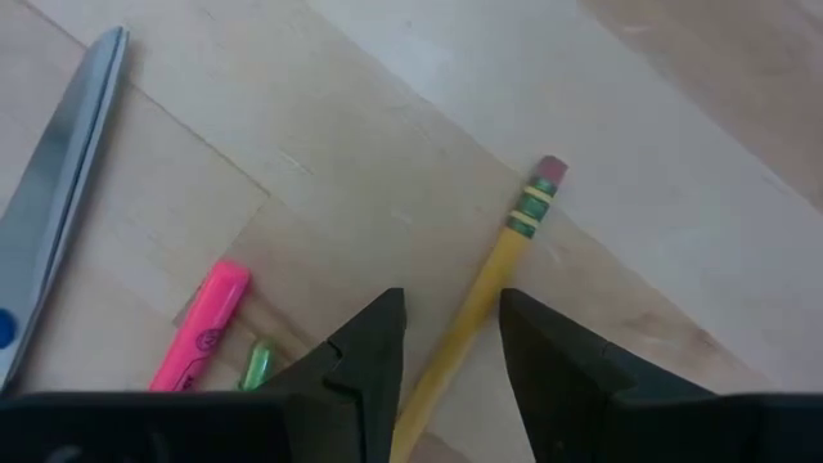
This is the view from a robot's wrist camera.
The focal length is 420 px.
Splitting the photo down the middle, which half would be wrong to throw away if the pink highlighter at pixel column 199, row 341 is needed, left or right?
left
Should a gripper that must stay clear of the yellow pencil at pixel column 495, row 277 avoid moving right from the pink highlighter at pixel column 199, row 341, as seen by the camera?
yes
